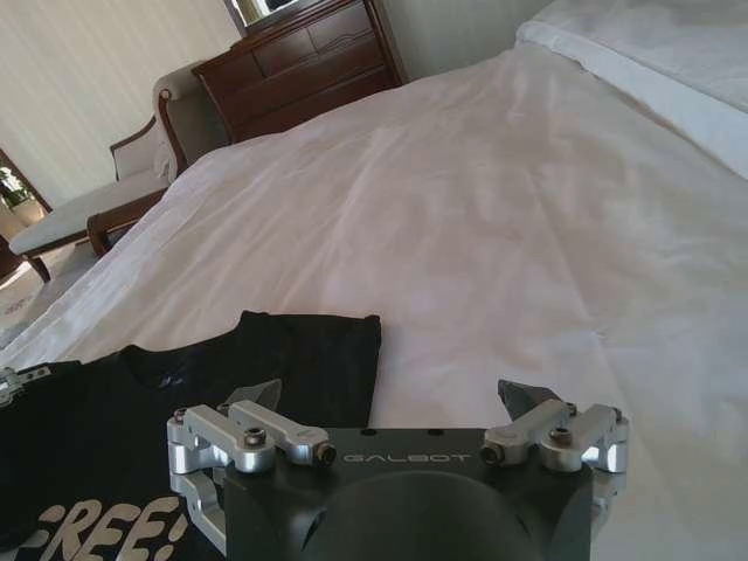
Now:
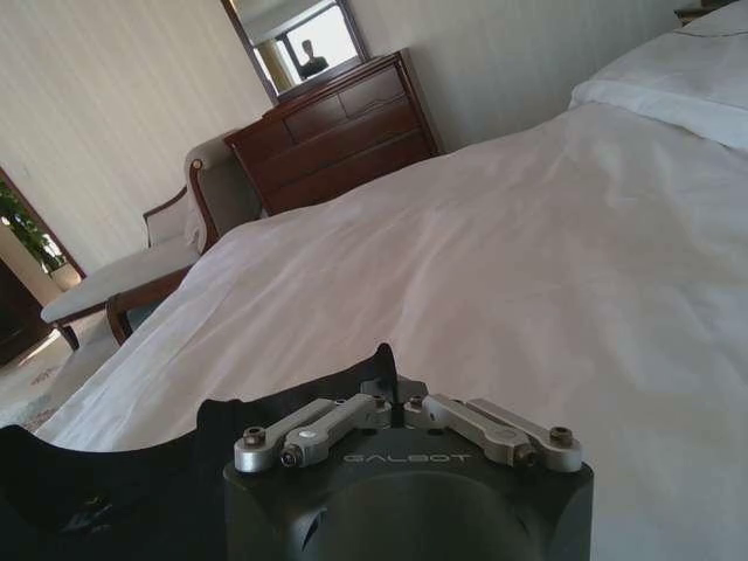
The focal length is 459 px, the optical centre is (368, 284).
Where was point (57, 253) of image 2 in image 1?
[17, 187]
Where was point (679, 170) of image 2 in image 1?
[561, 93]
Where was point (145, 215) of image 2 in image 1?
[112, 148]
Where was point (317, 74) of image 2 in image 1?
[286, 5]
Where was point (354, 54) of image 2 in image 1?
out of view
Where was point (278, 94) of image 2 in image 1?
[247, 24]
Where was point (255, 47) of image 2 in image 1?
out of view
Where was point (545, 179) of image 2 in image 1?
[470, 102]
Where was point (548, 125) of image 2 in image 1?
[489, 61]
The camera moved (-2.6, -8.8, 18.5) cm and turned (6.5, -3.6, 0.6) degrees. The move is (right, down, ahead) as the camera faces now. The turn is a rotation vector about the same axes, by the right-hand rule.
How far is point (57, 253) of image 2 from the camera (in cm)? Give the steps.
In image 1: (17, 187)
Lens distortion: small
Without the rotation = (17, 187) rotated by (-6.5, 3.6, -0.6) degrees = (65, 247)
Shift in x = 65 - 57 = 8 px, too small to triangulate
Depth ≈ 470.5 cm
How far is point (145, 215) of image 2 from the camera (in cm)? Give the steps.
In image 1: (112, 148)
Lens distortion: small
Without the rotation = (112, 148) rotated by (-6.5, 3.6, -0.6) degrees = (153, 209)
Shift in x = 153 - 145 = 8 px, too small to triangulate
Depth ≈ 355.3 cm
